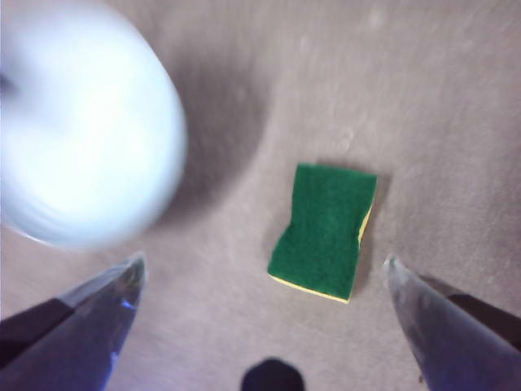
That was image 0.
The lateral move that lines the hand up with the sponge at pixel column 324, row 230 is 46 mm to the right.
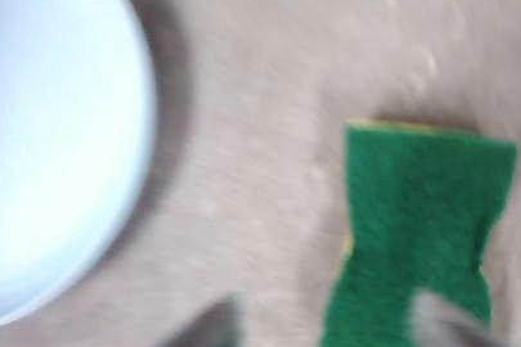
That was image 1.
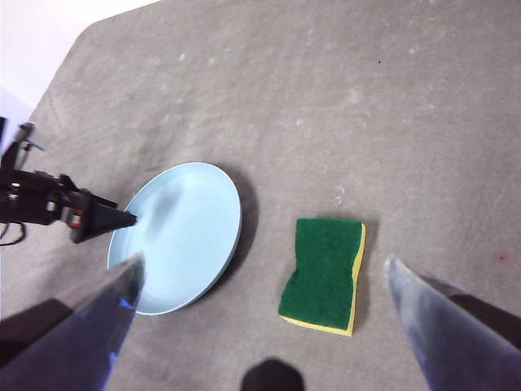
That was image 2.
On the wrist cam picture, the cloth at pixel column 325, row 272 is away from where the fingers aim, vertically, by 117 mm down.
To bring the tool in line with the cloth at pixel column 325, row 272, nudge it right.
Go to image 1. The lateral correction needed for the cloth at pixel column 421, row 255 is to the right.
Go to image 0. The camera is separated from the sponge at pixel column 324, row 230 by 290 mm.
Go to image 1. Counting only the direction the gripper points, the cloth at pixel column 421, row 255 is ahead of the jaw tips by 86 mm.
